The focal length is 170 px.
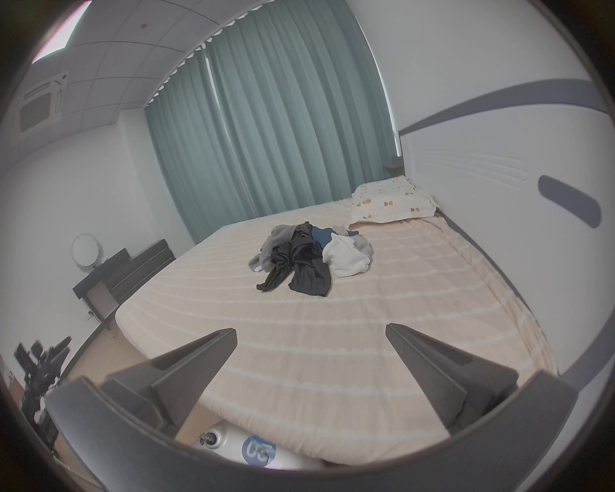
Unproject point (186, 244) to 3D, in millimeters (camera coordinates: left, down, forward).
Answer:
(2177, -43, 2603)

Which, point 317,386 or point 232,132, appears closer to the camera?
point 317,386

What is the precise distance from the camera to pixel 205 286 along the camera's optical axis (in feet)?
2.31

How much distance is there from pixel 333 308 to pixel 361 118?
1649mm

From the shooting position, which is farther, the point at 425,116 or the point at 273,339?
the point at 425,116

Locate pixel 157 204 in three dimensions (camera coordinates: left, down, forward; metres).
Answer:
(2.448, -0.694, 2.089)

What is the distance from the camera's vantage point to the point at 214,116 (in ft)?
4.93

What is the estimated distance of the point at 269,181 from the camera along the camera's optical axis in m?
1.79

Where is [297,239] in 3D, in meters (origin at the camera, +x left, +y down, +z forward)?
(0.038, -0.028, 0.670)

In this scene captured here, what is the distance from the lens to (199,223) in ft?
8.02

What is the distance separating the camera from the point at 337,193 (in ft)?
5.47

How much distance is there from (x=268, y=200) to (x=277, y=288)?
5.145ft

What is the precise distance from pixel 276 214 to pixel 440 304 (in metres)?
1.47

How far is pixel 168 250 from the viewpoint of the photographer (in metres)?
2.26

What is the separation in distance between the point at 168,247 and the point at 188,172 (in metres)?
1.27

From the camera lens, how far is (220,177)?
75.06 inches

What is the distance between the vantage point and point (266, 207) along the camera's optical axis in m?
1.97

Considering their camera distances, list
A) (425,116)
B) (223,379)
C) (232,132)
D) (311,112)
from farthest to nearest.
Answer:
(232,132) → (311,112) → (425,116) → (223,379)

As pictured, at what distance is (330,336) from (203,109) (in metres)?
2.58

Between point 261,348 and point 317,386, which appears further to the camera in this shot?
point 261,348

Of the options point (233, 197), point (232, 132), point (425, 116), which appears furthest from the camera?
point (233, 197)

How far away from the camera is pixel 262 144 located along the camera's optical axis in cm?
158.5

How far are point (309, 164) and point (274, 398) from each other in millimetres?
1752
